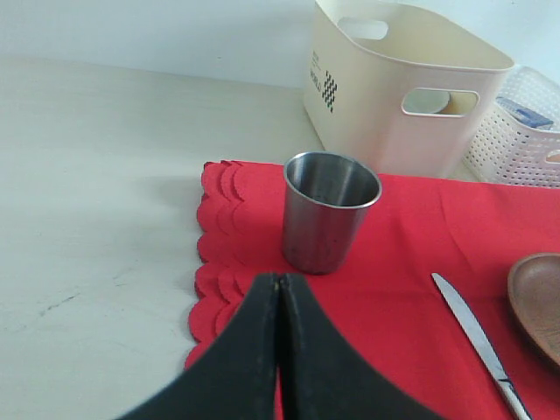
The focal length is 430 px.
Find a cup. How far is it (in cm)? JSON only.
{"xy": [333, 190], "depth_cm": 36.3}
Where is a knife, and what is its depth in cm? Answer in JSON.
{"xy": [461, 311], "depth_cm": 34.8}
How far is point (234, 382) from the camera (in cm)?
6.7
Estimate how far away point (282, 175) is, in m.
0.434
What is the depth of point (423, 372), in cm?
30.1
